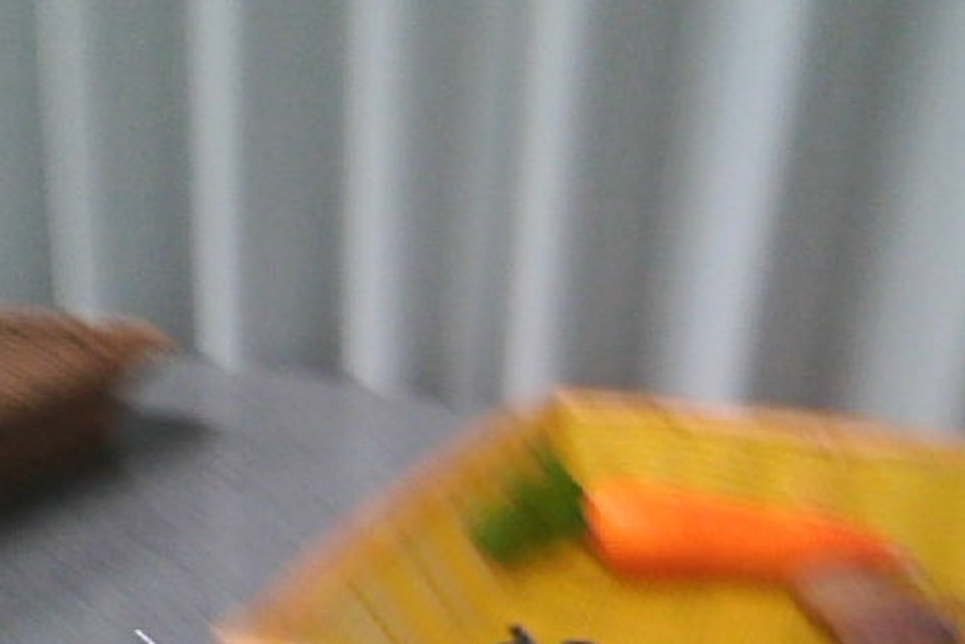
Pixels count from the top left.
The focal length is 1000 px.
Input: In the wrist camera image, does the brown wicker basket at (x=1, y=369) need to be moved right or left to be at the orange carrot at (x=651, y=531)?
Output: Right.
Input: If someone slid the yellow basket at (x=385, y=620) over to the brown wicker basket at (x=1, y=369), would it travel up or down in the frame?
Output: Up.
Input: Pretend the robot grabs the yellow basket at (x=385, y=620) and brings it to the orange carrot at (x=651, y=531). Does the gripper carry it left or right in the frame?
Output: Right.
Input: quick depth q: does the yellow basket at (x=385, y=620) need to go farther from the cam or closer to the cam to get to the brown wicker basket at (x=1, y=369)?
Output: Farther.
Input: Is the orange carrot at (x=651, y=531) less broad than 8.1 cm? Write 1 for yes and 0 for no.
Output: 1
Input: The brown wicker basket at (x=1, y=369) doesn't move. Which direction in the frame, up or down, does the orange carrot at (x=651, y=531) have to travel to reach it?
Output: Up.
